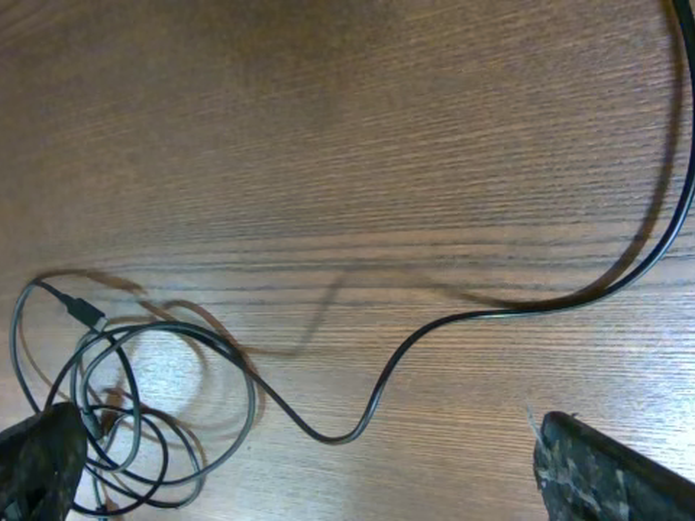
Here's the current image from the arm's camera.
**closest to cam between the surface at (364, 265) and the surface at (141, 453)?**
the surface at (364, 265)

**Verify: the surface at (658, 282) has smaller depth from the camera than the surface at (178, 100). (Y/N)**
Y

**What depth does the camera see the surface at (559, 366) at? A rough figure will do.**
approx. 8 inches

**depth from camera for the surface at (403, 316)
A rough figure will do.**
approx. 9 inches

